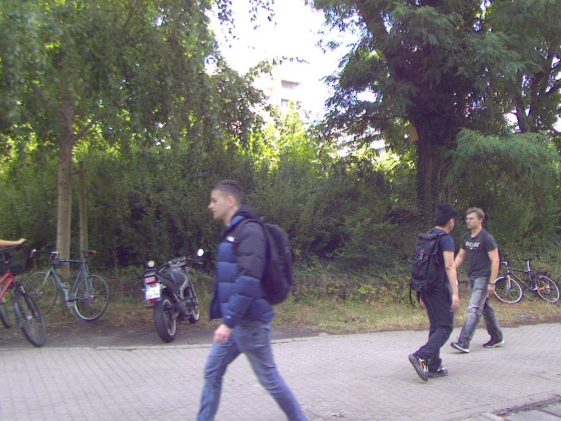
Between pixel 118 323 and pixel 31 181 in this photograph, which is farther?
pixel 31 181

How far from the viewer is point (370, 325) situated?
8.27 meters

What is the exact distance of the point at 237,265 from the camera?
356 centimetres

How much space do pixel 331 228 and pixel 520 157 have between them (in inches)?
148

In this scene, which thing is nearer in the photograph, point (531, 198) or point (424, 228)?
point (424, 228)

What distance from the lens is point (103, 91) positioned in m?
7.18

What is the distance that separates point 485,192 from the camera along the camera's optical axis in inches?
525

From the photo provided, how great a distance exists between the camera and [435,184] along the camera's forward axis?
12.1 meters

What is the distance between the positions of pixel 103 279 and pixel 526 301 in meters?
8.15

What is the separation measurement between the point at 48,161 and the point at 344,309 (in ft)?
19.3

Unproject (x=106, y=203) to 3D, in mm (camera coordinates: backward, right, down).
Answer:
(-10655, -3418, -119)

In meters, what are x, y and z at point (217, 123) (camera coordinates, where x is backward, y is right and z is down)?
(-9.08, -1.05, -1.38)

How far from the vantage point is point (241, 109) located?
30.6 feet

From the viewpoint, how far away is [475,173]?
11.8 m

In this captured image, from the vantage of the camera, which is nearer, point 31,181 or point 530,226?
point 31,181

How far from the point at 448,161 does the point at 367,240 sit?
7.47 feet

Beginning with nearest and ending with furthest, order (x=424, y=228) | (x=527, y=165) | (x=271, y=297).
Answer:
(x=271, y=297) < (x=424, y=228) < (x=527, y=165)

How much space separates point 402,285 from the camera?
5489mm

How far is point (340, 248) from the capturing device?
1121 centimetres

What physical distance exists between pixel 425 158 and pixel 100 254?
720cm

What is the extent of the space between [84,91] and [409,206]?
8913mm

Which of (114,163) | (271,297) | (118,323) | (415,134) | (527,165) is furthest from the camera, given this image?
(415,134)

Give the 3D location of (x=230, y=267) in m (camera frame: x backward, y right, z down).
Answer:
(-3.57, -0.33, 0.37)
